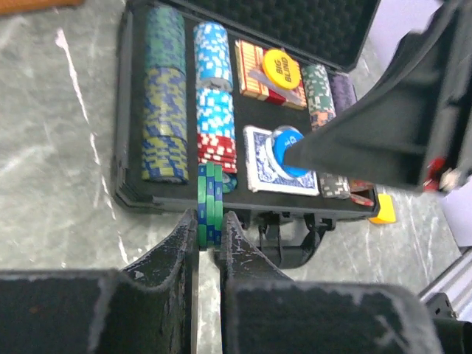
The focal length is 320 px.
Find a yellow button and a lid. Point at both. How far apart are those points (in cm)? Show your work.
Yellow button: at (281, 68), depth: about 35.3 cm
Lid: at (313, 27), depth: about 43.1 cm
Offset in the image plane: about 10.1 cm
Depth offset = 43.1 - 35.3 = 7.8 cm
Total distance = sqrt(offset in the image plane^2 + depth offset^2) = sqrt(10.1^2 + 7.8^2) = 12.8 cm
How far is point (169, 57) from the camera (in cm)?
28.7
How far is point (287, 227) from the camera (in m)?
0.381
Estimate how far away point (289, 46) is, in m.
0.405
